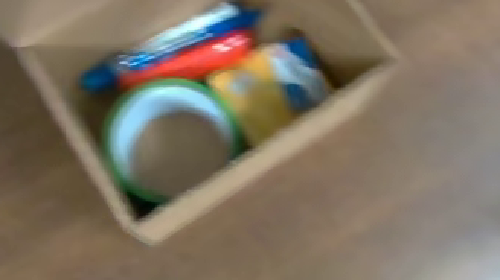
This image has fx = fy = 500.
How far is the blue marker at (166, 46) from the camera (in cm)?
39.0
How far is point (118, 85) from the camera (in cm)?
39.5
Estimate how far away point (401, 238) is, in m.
0.375
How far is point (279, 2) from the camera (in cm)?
40.5
